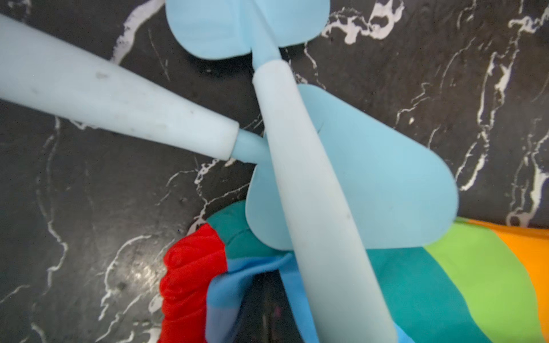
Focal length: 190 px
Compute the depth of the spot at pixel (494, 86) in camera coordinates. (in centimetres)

Close to 12 cm.

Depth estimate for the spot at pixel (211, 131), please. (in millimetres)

77 mm, roughly.

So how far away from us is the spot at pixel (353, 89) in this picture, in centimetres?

It's roughly 10 cm from the lens.

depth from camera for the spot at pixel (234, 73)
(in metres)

0.09 m, roughly.

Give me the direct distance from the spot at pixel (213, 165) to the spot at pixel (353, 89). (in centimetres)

I get 8 cm.

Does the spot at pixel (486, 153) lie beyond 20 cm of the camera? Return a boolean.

False

